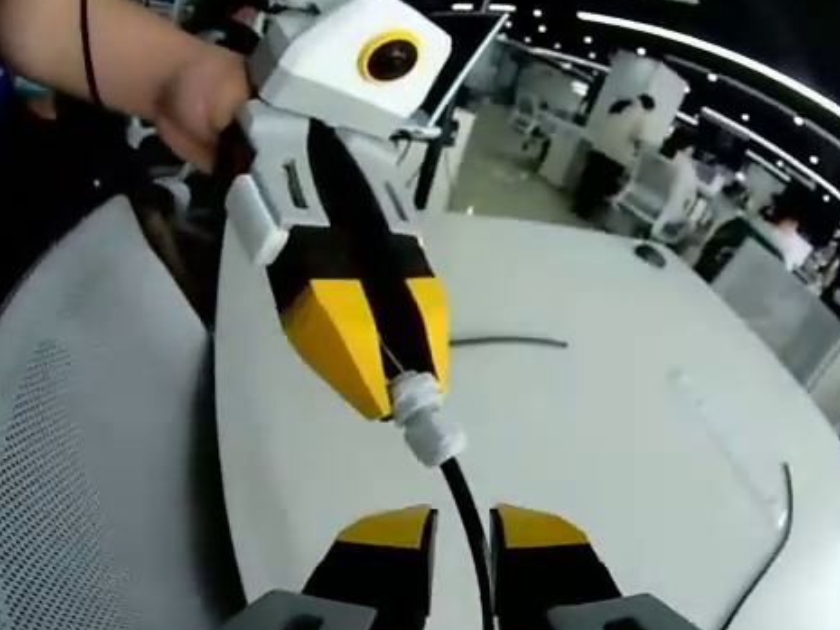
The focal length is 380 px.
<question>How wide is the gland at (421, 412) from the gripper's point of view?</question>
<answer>roughly 0.014 m</answer>
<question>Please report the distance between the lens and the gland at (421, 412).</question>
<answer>roughly 0.116 m</answer>
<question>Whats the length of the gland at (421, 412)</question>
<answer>roughly 0.031 m</answer>
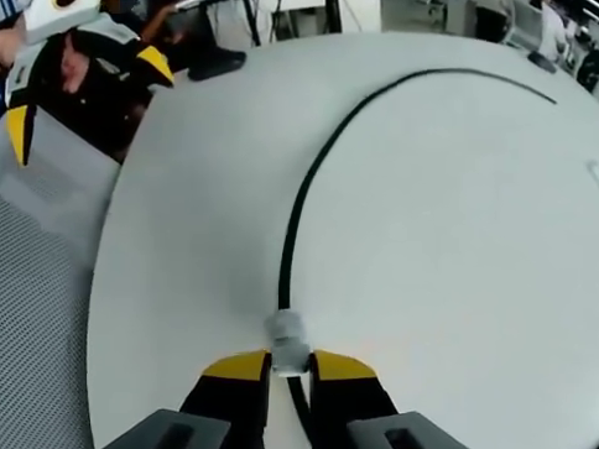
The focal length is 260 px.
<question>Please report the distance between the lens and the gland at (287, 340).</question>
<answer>roughly 0.109 m</answer>
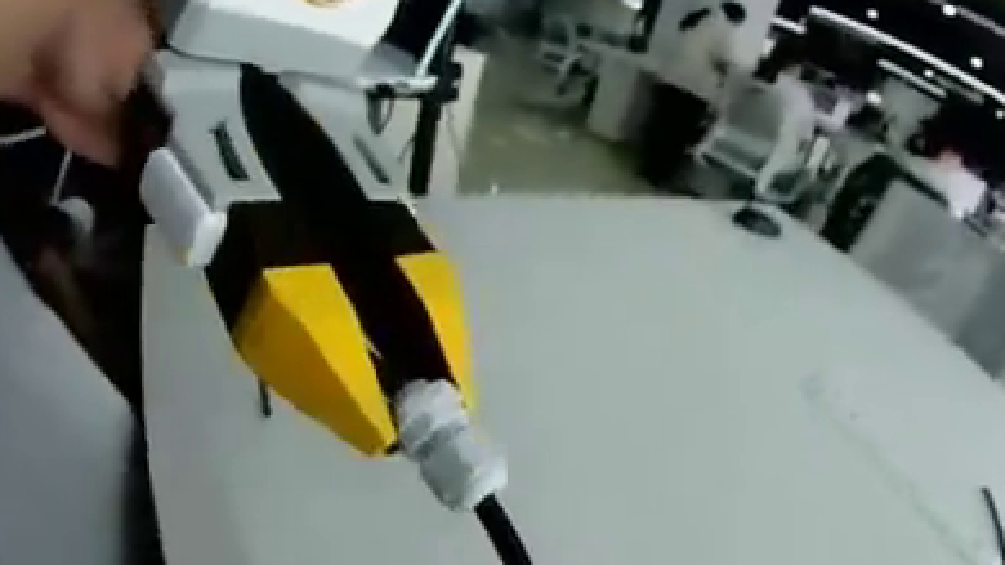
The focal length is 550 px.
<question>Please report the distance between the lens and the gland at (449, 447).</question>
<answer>roughly 0.114 m</answer>
